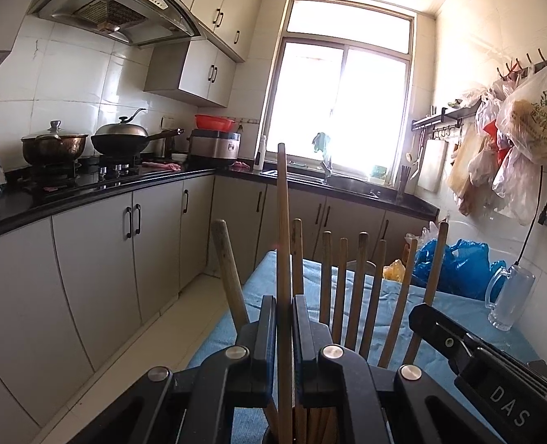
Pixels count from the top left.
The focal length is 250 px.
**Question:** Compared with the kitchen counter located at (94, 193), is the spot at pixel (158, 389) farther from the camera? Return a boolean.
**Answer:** false

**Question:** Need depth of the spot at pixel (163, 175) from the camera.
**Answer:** 110.2 centimetres

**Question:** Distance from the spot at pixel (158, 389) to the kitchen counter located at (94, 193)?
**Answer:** 86.8 centimetres

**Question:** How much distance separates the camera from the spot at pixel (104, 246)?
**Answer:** 78.1 centimetres

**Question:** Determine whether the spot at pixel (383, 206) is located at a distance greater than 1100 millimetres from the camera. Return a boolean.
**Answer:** true

